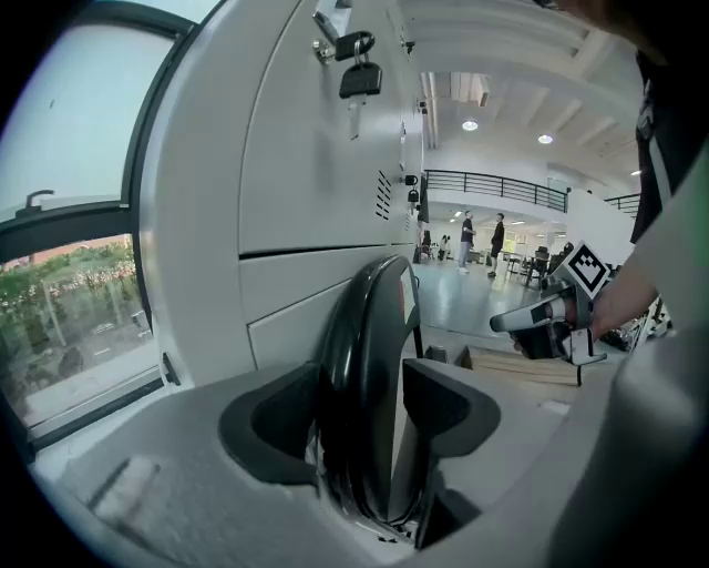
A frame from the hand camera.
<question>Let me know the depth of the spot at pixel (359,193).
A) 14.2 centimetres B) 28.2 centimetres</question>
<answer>A</answer>
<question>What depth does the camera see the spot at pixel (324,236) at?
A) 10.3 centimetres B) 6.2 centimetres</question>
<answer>A</answer>
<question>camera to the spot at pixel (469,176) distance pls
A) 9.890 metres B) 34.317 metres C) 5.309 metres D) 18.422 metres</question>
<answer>C</answer>
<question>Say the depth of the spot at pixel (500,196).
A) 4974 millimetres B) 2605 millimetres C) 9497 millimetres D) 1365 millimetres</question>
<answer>A</answer>
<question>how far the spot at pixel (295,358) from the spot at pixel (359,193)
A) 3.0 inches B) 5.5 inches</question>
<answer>B</answer>
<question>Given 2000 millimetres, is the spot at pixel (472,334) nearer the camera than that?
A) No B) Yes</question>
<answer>B</answer>
